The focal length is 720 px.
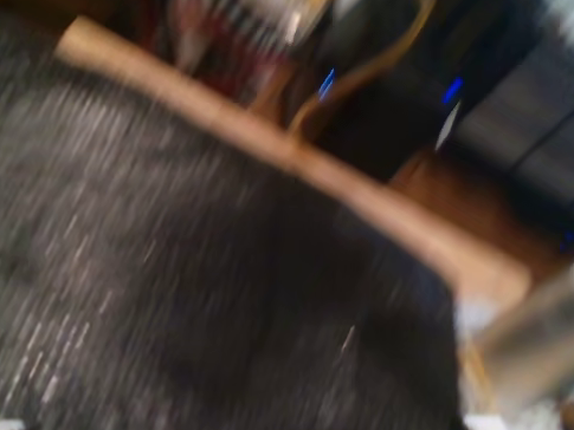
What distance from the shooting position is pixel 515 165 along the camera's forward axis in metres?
2.682

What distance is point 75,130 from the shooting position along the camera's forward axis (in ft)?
1.788

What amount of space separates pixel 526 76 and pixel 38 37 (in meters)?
2.100

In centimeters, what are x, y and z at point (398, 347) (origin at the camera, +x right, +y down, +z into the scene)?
(9.0, 10.8, 58.8)

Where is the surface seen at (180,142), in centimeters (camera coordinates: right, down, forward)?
(-8.9, -6.1, 60.0)

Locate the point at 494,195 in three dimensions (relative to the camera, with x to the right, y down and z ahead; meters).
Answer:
(0.717, -0.066, 2.548)

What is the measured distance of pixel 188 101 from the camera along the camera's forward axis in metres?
0.730

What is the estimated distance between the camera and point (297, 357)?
523 millimetres

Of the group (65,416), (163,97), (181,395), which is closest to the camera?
(65,416)

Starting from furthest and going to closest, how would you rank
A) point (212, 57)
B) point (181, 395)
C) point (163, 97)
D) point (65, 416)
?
point (212, 57)
point (163, 97)
point (181, 395)
point (65, 416)

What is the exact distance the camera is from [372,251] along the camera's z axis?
2.117ft

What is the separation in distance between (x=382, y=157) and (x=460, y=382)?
134.3 cm

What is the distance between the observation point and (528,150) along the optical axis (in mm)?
2626

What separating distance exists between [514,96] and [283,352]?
2167mm

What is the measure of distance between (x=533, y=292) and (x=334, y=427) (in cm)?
27.4

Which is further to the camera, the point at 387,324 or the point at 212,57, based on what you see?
the point at 212,57

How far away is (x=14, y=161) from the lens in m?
0.498

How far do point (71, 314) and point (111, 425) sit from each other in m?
0.076

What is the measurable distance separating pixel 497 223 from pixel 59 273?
7.067ft

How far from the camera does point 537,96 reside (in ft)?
8.100

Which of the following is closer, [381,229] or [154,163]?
[154,163]

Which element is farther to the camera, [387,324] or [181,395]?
[387,324]

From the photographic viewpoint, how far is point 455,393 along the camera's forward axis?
1.941 ft
